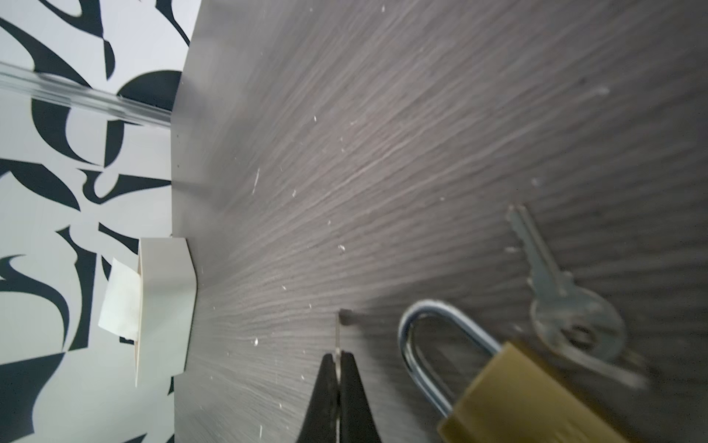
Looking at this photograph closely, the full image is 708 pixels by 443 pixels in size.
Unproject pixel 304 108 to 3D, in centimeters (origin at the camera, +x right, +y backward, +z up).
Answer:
(-2.0, -14.8, 6.5)

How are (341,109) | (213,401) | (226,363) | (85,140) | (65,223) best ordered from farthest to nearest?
(85,140), (65,223), (213,401), (226,363), (341,109)

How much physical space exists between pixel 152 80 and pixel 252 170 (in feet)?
1.720

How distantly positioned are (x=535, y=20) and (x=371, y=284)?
92 millimetres

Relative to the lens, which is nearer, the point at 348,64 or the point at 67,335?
the point at 348,64

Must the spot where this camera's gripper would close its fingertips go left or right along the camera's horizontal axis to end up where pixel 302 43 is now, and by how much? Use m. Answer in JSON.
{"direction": "left", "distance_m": 0.021}

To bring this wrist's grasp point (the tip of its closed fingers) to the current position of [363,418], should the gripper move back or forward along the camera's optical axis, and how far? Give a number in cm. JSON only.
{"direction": "back", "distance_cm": 3.1}

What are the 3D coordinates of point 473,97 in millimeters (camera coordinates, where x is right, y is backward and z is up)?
(42, -76, 37)

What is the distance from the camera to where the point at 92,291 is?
480 millimetres

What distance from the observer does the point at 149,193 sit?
1.904ft

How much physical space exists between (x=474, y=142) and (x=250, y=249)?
6.92 inches

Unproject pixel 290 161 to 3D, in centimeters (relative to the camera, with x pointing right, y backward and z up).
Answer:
(-3.1, -15.9, 3.7)

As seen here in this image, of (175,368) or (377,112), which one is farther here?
(175,368)

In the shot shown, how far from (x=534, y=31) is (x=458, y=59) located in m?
0.020

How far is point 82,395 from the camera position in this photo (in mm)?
440

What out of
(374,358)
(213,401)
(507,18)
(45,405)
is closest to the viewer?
(507,18)

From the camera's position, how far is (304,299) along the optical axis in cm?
14.1

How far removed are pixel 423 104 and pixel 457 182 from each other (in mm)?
30

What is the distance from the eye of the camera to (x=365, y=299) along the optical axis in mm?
107

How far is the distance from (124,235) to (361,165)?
0.631 m

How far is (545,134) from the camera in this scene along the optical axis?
0.063 metres

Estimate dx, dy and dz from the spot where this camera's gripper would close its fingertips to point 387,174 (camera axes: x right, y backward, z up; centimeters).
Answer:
(2.1, -0.6, 6.9)

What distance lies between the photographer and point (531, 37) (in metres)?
0.066

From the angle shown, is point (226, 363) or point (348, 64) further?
point (226, 363)

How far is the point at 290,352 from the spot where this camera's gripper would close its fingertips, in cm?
6.8

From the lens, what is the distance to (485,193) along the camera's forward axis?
0.072 metres

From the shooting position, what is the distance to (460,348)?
76mm
